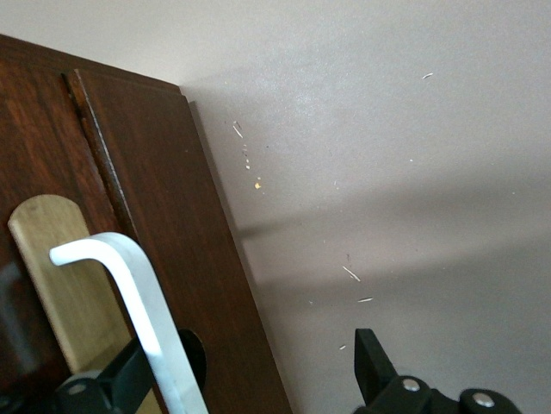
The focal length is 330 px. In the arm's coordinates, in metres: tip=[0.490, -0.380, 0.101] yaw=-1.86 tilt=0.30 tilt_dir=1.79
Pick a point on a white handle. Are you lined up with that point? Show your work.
White handle: at (119, 254)
Going straight down, the gripper lands at: (301, 256)
Offset right in the picture ≈ -0.037 m
Offset up in the picture ≈ 0.056 m
Picture right, in the arm's axes = (cos(yaw), sin(yaw)) = (cos(-1.86), sin(-1.86)) = (-0.285, -0.958)
Picture up, in the arm's axes = (-sin(yaw), cos(yaw)) = (0.958, -0.285)
Move = offset right × picture right + offset up × picture up = -0.037 × (-0.285, -0.958) + 0.056 × (0.958, -0.285) = (0.064, 0.019) m
New position = tip + move = (0.490, -0.380) + (0.064, 0.019) = (0.554, -0.361) m
Length of the move = √(0.064² + 0.019²) = 0.067 m
Lined up (within 0.02 m)? 0.067 ≥ 0.02, so no
